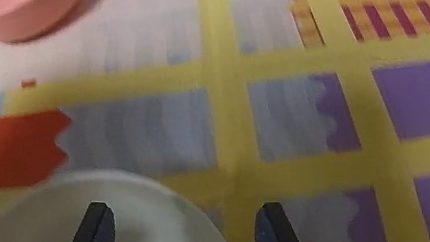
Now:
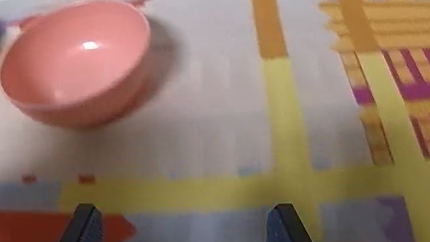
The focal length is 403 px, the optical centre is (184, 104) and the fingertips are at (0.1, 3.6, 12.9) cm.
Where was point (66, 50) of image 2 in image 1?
out of view
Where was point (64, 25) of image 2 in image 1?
out of view
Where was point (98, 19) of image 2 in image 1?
out of view
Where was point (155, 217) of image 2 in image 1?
[89, 107]
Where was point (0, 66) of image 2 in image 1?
out of view
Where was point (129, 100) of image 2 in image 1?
[67, 10]
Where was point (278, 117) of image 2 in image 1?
[207, 13]
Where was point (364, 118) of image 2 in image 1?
[293, 8]
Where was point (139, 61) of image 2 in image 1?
out of view
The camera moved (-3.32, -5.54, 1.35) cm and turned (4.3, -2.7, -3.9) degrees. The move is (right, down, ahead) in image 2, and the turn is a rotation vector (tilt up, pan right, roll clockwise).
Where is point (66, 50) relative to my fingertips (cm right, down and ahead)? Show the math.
Match in image 1: out of view, so can't triangulate
Depth: about 34.6 cm
Right of the camera: about -10.5 cm
Down from the camera: about -4.8 cm
Offset = (right, down, depth) - fingertips = (-10.5, -4.8, 34.6) - (0.1, 3.6, 12.9) = (-10.6, -8.4, 21.7) cm
Would closing now pinch that exact spot? no
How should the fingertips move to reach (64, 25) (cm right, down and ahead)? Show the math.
Match in image 1: out of view, so can't triangulate
Depth: about 34.3 cm
Right of the camera: about -10.7 cm
Down from the camera: about -7.0 cm
Offset = (right, down, depth) - fingertips = (-10.7, -7.0, 34.3) - (0.1, 3.6, 12.9) = (-10.8, -10.6, 21.4) cm
Would closing now pinch that exact spot? no
